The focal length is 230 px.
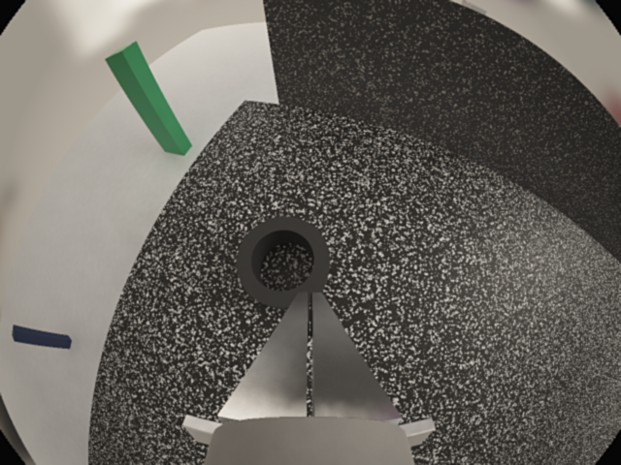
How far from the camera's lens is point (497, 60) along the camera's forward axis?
0.274 m

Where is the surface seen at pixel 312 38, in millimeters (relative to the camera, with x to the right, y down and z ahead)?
(6, -479, 420)

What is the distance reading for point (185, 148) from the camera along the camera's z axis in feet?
5.309

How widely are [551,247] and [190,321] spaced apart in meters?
0.708

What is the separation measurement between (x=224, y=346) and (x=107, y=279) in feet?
5.700

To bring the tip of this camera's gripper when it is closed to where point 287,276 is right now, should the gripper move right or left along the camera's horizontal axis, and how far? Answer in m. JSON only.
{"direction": "left", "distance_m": 0.031}

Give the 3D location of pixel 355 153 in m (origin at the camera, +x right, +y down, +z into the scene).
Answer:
(0.081, -0.142, 0.390)

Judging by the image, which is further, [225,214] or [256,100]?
[256,100]

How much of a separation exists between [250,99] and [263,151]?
1.950 meters

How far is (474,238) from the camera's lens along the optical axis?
31.7 centimetres

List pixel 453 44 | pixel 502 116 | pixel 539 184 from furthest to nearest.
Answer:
pixel 539 184 > pixel 502 116 > pixel 453 44

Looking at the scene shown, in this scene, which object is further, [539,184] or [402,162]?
[539,184]

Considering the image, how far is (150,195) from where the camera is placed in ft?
4.927

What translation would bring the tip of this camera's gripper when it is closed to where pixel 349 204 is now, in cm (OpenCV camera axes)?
(6.1, -9.0, 18.3)

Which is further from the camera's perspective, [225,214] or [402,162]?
[402,162]

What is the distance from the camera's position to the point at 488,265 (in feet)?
0.975

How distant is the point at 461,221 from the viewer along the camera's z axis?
13.01 inches

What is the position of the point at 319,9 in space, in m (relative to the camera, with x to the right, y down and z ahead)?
(0.021, -0.506, 0.340)

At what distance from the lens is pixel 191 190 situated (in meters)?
0.372

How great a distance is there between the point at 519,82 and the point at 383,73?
34.6 centimetres

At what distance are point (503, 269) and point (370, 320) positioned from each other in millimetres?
259

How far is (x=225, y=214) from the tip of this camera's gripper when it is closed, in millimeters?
241

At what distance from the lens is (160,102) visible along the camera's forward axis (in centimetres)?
117.1

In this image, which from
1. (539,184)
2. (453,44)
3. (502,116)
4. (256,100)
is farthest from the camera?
(256,100)

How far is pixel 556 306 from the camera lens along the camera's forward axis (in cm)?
24.9

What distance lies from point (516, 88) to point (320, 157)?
1.681 ft
